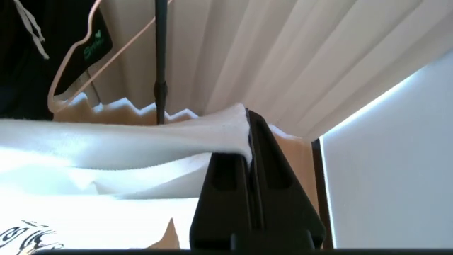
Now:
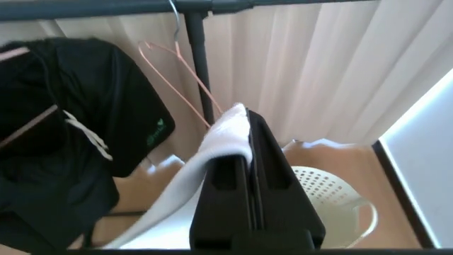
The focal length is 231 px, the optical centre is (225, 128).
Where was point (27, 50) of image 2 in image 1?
out of view
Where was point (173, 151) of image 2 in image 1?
[126, 93]
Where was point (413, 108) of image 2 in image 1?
[354, 118]
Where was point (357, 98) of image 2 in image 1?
[312, 93]
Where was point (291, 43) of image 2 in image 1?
[268, 15]
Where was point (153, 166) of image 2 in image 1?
[100, 105]
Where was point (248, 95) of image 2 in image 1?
[215, 57]
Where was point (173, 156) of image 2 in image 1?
[125, 99]
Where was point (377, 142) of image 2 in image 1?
[317, 140]
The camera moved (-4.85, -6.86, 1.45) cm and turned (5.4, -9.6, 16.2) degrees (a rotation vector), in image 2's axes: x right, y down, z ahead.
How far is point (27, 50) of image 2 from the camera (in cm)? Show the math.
Match in image 1: out of view, so can't triangulate
Depth by eye: about 38.9 cm
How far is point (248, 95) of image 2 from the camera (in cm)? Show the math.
Match in image 1: (215, 57)
Lens distortion: small
Corrected for the turn = (215, 57) rotated by (-5.4, 9.6, -16.2) degrees = (237, 80)
Parallax in y = 80 - 95 = -15 px
Pixels from centre = 80 - 128 = -48 px
Depth = (focal length * move down - pixels from centre * move ahead) / parallax = (231 * (-6.86) - (-48) * 1.45) / (-15) = (-1584.66 - (-69.6)) / (-15) = -1515.06 / (-15) = 101.0 cm
